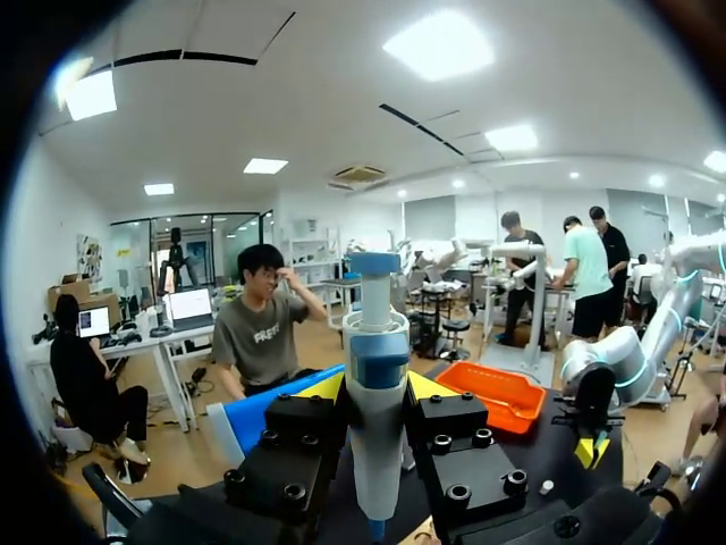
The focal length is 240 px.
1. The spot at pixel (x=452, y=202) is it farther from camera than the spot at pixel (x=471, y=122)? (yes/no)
Yes.
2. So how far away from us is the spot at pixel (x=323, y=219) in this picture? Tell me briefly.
5.07m or so.
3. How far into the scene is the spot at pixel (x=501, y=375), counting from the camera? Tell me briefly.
0.58m, roughly.
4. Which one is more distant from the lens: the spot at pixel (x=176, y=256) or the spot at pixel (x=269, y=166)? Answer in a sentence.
That would be the spot at pixel (x=269, y=166).
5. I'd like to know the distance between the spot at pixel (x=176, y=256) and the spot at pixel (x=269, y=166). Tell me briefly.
Estimated: 1.96m.
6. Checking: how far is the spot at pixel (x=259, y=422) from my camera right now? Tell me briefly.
Estimated at 0.23m.
